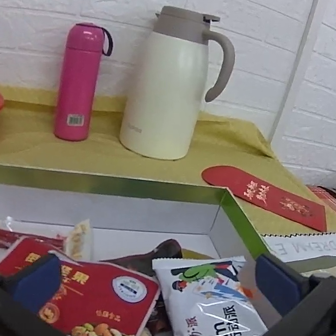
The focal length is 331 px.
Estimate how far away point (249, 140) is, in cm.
71.5
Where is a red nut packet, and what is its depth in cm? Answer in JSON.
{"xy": [93, 299], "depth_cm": 22.6}
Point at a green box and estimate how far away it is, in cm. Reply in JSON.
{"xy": [93, 177], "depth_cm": 32.5}
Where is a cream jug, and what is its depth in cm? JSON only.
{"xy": [175, 86], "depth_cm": 52.3}
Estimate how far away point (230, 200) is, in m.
0.36
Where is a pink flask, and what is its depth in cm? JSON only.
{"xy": [81, 88], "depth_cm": 51.9}
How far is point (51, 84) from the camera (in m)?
0.57
